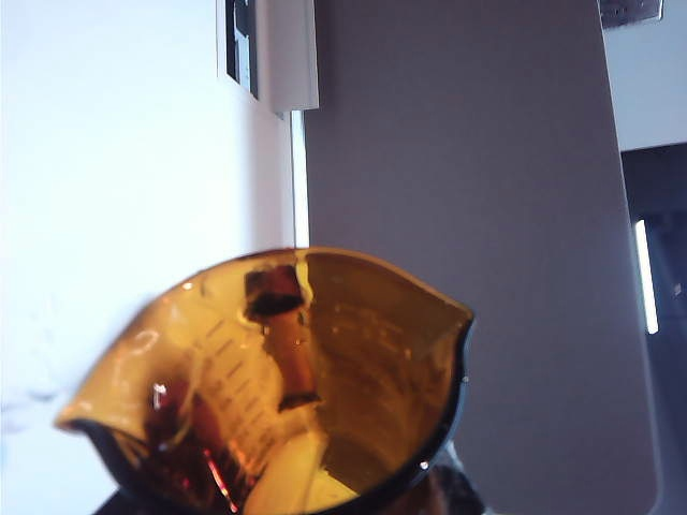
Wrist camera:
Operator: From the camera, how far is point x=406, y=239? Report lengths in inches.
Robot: Close to 19.7 inches.
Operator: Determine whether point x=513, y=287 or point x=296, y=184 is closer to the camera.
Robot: Point x=513, y=287 is nearer the lens.
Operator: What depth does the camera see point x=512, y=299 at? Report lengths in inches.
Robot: 18.1 inches, roughly.
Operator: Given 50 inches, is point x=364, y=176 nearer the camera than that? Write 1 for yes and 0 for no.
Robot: 1
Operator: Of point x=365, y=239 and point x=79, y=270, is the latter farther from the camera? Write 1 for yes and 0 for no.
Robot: 0
